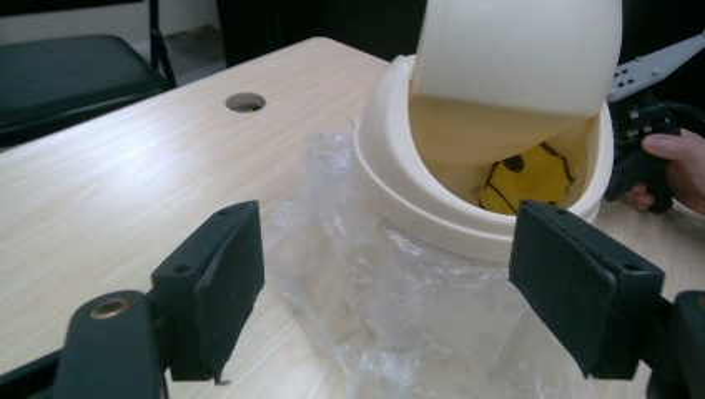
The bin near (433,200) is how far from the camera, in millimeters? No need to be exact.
157 millimetres
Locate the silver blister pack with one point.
Not in view
